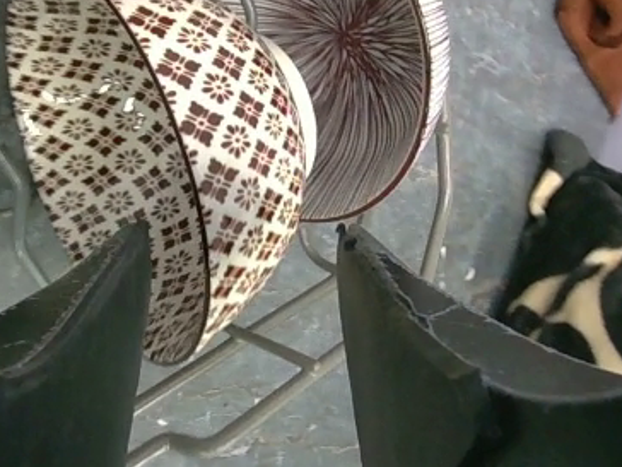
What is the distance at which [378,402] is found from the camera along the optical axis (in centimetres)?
10.8

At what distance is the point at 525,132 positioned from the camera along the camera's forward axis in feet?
1.711

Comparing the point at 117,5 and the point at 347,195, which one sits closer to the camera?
the point at 117,5

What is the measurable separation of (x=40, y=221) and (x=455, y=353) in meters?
0.192

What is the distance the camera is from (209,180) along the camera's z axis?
5.42 inches

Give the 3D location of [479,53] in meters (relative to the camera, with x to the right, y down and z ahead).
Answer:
(0.113, -0.121, 0.450)

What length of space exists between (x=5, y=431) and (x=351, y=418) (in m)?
0.367

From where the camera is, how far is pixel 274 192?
0.513 ft

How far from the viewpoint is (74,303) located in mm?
96

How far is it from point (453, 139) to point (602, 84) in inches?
9.76

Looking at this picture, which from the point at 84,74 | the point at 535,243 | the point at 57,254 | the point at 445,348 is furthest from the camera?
the point at 535,243

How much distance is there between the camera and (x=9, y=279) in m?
0.230

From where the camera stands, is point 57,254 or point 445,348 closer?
point 445,348

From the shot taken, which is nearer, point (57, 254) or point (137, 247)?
point (137, 247)

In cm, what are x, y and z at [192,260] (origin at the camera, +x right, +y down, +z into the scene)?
(-3.5, 0.8, 19.8)

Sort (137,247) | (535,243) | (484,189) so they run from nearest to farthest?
(137,247) → (484,189) → (535,243)

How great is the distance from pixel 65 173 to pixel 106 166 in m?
0.014

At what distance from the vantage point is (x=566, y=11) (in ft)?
1.730

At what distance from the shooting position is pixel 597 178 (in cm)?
55.4

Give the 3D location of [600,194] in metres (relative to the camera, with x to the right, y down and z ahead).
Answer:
(0.221, -0.031, 0.531)

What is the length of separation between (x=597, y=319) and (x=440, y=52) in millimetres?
322

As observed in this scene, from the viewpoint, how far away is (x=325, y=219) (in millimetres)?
216

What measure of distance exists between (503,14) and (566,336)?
0.728ft
